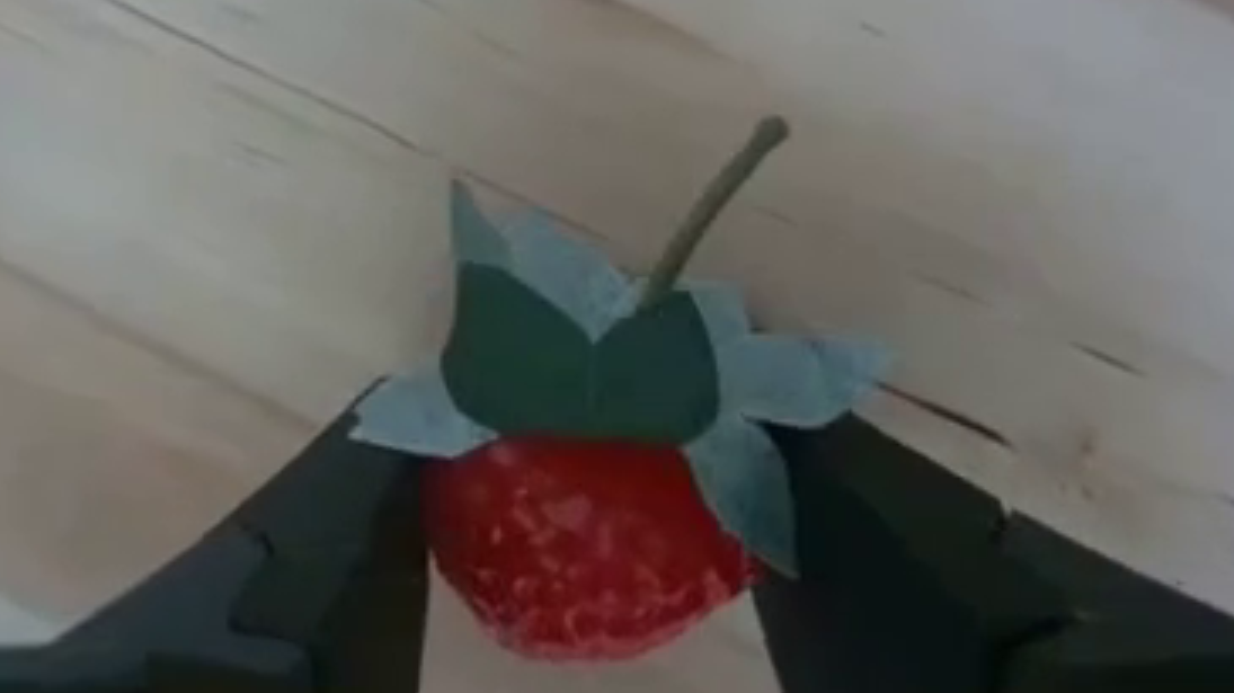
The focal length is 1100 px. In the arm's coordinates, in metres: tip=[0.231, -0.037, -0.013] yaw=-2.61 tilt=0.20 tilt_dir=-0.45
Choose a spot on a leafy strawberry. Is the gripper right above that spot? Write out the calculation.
Leafy strawberry: pixel (613, 518)
Spot straight below the gripper: (579, 413)
Error right in the picture ~ 0.003 m
Error up in the picture ~ -0.002 m
Picture right, in the arm's axes = (cos(yaw), sin(yaw)) = (cos(-2.61), sin(-2.61)) = (-0.862, -0.507)
Picture up, in the arm's axes = (-sin(yaw), cos(yaw)) = (0.507, -0.862)
Move = error right * picture right + error up * picture up = 0.003 * (-0.862, -0.507) + (-0.002) * (0.507, -0.862) = (-0.004, 0.000) m
New position = tip + move = (0.231, -0.037) + (-0.004, 0.000) = (0.227, -0.037) m
Length of the move = sqrt((-0.004)**2 + 0.000**2) = 0.004 m
Lined up (within 0.02 m)? 0.004 < 0.02, so yes
